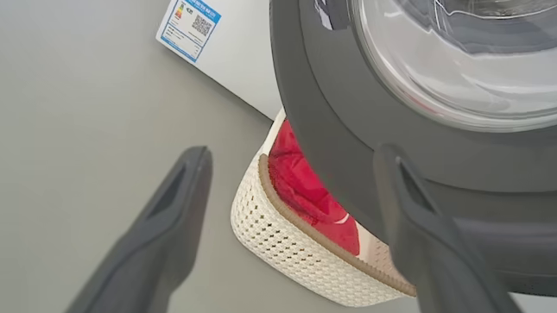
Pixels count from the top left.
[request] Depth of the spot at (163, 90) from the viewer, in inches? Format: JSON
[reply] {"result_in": 26.4}
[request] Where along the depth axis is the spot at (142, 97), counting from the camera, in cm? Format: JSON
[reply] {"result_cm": 64.5}
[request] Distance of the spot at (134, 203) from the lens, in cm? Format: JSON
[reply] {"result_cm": 56.0}
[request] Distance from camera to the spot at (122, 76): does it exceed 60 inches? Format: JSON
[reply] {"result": false}
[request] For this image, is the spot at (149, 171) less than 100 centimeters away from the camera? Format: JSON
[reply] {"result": true}
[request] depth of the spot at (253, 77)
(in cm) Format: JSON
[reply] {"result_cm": 67.7}
